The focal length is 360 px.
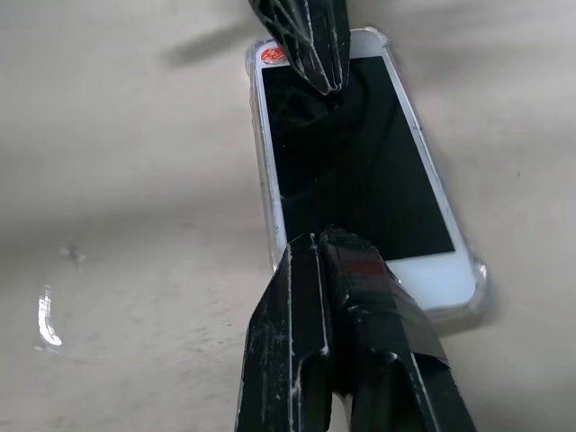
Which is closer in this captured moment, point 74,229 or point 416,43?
point 74,229

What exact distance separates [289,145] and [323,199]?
24mm

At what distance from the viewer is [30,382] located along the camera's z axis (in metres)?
0.102

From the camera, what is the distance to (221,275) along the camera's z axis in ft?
0.373

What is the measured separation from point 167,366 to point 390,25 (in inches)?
6.14

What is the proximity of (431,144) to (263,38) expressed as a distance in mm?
83

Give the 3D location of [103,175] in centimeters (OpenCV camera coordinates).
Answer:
(-6.6, -1.5, 12.9)

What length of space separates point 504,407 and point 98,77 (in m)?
0.183

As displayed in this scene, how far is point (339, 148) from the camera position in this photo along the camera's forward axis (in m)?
0.125

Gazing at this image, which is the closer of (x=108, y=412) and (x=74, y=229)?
(x=108, y=412)

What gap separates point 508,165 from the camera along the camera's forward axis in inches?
4.89

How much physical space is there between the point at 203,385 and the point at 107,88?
12.0cm

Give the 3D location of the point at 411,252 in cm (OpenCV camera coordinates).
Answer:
(4.0, 1.1, 11.0)

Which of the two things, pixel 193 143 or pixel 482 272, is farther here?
pixel 193 143

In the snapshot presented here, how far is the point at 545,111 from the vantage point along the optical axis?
13.2 cm

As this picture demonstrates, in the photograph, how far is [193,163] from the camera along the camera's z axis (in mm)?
130

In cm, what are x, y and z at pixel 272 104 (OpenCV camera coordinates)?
(-0.4, -4.2, 13.3)

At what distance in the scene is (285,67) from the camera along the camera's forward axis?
13.9 centimetres

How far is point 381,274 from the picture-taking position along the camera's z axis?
2.81 inches

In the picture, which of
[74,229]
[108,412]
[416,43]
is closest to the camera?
[108,412]

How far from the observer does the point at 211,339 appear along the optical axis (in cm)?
10.6

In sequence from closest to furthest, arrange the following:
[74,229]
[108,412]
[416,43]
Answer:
[108,412], [74,229], [416,43]
